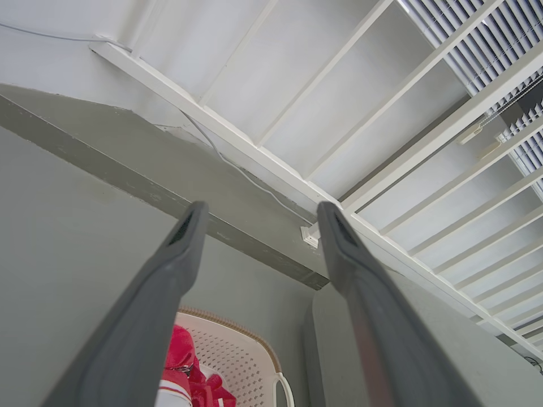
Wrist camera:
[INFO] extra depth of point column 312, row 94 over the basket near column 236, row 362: 41 centimeters
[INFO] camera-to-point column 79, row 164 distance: 64 centimeters
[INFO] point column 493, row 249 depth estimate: 121 centimeters
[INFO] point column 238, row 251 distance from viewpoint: 85 centimeters
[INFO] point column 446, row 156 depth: 107 centimeters
